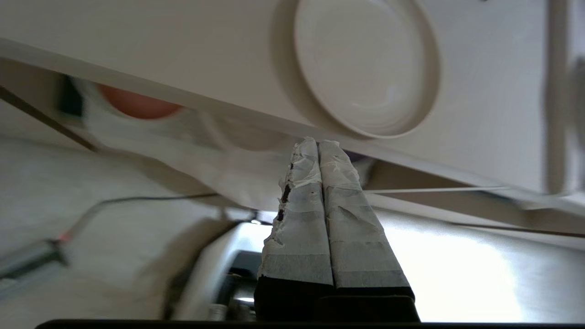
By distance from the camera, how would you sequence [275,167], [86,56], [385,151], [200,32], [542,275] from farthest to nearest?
[542,275]
[275,167]
[385,151]
[200,32]
[86,56]

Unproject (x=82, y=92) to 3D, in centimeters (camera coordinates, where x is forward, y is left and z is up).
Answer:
(59.2, 42.9, 15.5)

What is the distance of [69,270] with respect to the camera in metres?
0.94

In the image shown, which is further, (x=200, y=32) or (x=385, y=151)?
(x=385, y=151)

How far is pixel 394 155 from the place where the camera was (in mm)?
375

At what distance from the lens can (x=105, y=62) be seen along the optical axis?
245 millimetres

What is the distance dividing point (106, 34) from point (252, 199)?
0.68 metres

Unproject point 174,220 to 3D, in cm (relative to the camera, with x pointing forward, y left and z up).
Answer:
(107.6, 43.6, -18.8)

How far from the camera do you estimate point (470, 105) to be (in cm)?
42.9

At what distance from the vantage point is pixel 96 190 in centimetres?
98.5

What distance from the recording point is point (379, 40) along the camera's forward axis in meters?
0.37

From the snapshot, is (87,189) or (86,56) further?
(87,189)

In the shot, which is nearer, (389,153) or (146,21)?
(146,21)

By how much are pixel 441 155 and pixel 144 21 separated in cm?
37.4

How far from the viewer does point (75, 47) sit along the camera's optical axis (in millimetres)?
238

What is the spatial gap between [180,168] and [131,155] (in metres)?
0.39

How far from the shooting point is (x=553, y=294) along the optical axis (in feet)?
6.11

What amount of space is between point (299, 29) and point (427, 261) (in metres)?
1.51

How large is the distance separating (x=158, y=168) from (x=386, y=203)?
83.1 cm

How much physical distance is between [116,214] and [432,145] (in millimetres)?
1015

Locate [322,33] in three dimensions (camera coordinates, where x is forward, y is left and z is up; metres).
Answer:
(0.334, -0.032, 0.153)

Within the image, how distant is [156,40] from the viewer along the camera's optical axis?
0.863 feet

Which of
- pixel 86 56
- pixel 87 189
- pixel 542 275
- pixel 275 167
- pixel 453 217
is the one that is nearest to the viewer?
pixel 86 56
